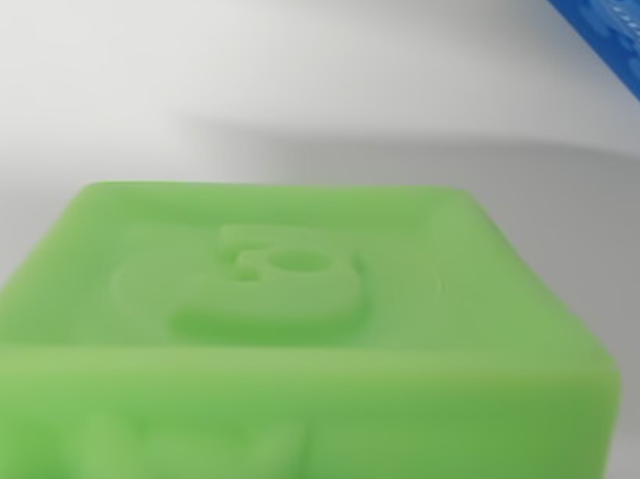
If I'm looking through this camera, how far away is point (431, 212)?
11.0 centimetres
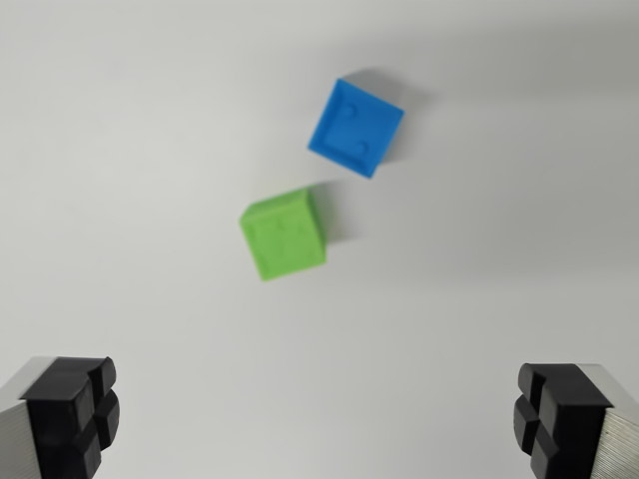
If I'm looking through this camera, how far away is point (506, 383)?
48.3 centimetres
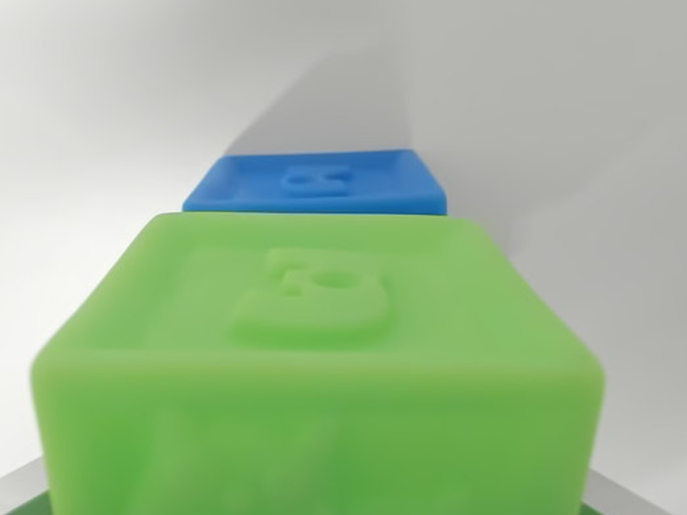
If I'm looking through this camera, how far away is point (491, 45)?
17.5 centimetres
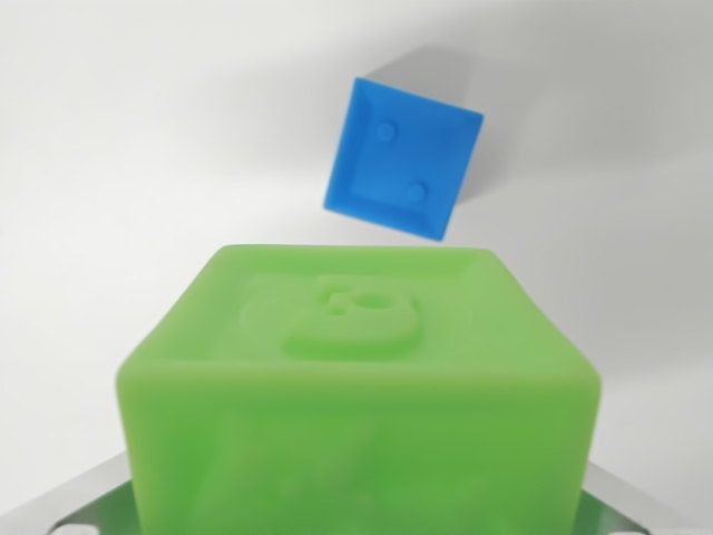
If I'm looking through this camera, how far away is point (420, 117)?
22.8 centimetres
